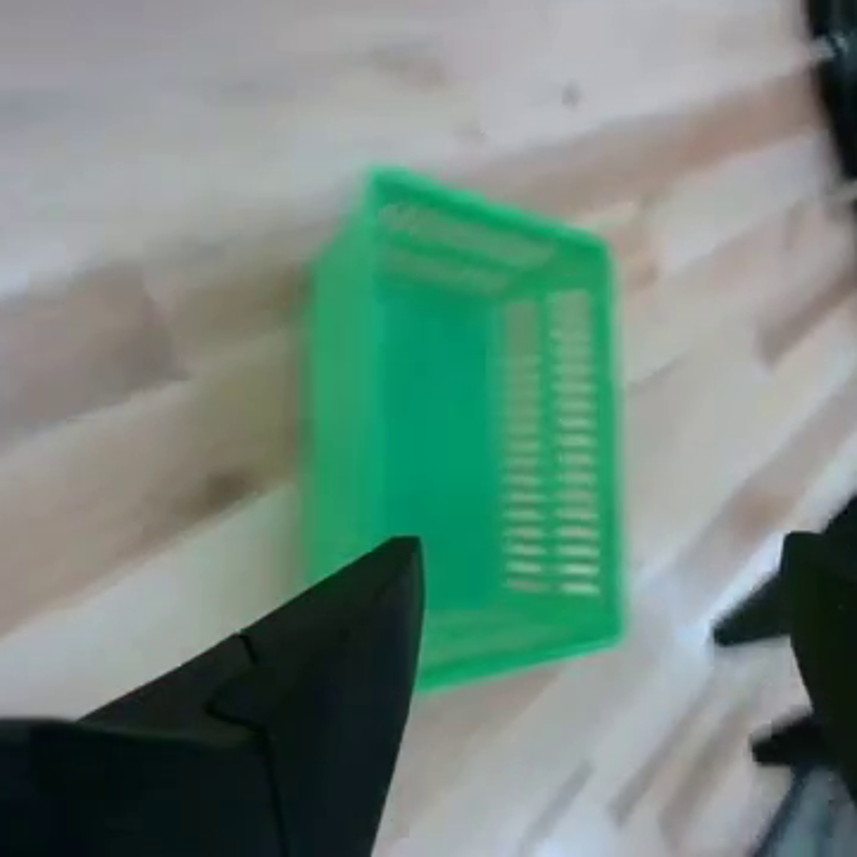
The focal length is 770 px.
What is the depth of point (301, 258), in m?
0.265
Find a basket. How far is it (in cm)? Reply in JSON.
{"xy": [465, 429], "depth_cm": 30.3}
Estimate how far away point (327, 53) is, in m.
0.278
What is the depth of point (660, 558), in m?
0.407
